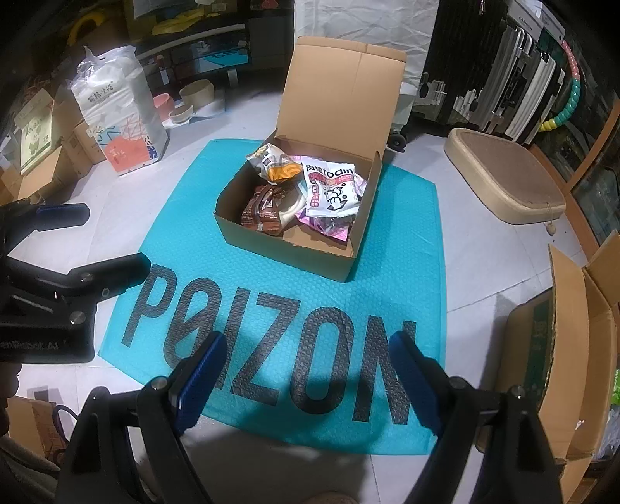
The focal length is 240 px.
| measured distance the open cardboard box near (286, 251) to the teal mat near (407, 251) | 23.7 cm |
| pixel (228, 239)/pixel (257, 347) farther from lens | Pixel (228, 239) |
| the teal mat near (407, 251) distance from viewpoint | 43.8 cm |
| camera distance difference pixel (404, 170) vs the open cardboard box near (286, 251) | 16.4 cm |
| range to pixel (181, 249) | 43.1 cm |
